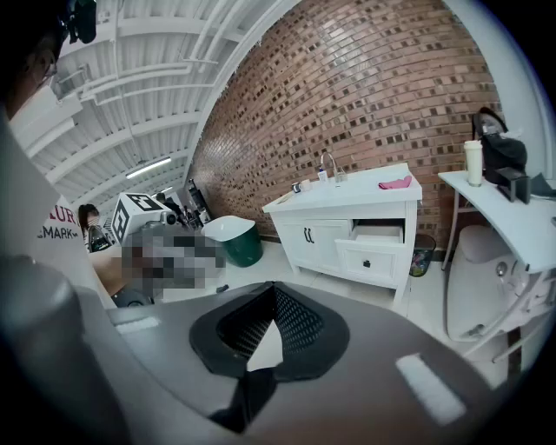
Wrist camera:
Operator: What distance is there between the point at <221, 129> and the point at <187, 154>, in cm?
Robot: Just about 193.3 cm.
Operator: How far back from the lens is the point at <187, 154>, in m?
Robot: 3.104 m.
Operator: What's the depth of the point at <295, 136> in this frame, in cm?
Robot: Roughly 125.4 cm.
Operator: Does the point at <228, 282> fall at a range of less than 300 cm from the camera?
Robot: Yes.
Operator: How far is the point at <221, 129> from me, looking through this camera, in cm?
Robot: I'd say 201.4 cm.
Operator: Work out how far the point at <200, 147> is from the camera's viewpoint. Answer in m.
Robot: Roughly 2.834 m.
